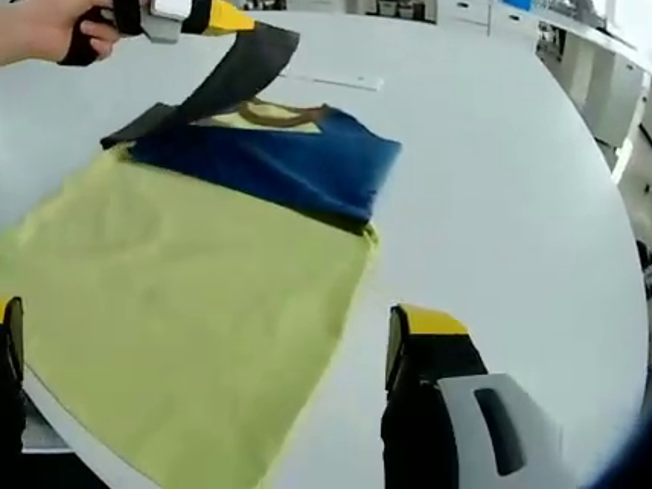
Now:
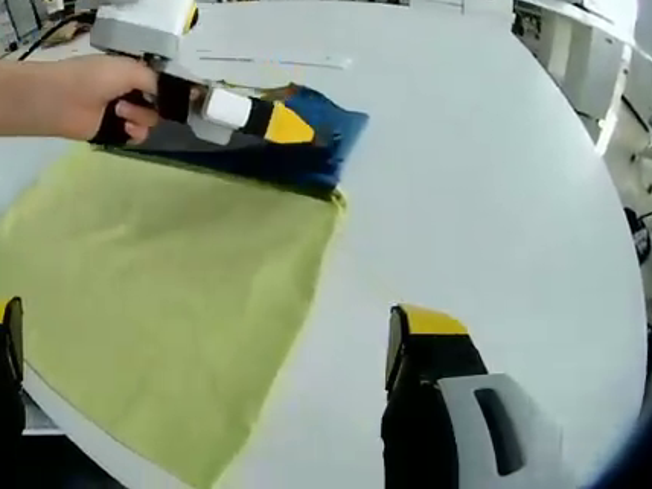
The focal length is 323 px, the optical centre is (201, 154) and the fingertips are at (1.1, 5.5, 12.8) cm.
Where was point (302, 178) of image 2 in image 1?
[333, 210]
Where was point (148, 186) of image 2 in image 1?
[173, 202]
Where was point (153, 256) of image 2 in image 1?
[175, 274]
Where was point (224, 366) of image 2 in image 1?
[246, 399]
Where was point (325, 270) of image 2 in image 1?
[354, 308]
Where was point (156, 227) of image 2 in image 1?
[179, 244]
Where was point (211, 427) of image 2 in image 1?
[229, 460]
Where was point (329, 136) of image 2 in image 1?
[362, 165]
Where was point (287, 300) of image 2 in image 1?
[314, 335]
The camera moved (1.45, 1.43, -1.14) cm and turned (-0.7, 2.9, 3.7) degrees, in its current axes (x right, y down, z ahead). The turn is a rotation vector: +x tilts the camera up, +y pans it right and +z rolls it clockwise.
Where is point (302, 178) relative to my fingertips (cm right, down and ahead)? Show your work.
Match in image 1: (333, 210)
Lens distortion: too large to triangulate
Estimated depth: about 28.0 cm
Right of the camera: about 9.1 cm
Down from the camera: about 2.2 cm
From the fingertips = (right, down, depth) - fingertips = (9.1, 2.2, 28.0) - (1.1, 5.5, 12.8) = (8.0, -3.3, 15.2) cm
Between the fingers? no
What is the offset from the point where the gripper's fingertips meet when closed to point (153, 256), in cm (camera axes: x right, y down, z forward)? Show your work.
Match in image 1: (175, 274)
Lens distortion: too large to triangulate
Estimated depth: about 25.3 cm
Right of the camera: about -3.9 cm
Down from the camera: about 8.4 cm
From the fingertips = (right, down, depth) - fingertips = (-3.9, 8.4, 25.3) - (1.1, 5.5, 12.8) = (-5.0, 2.9, 12.5) cm
Between the fingers? no
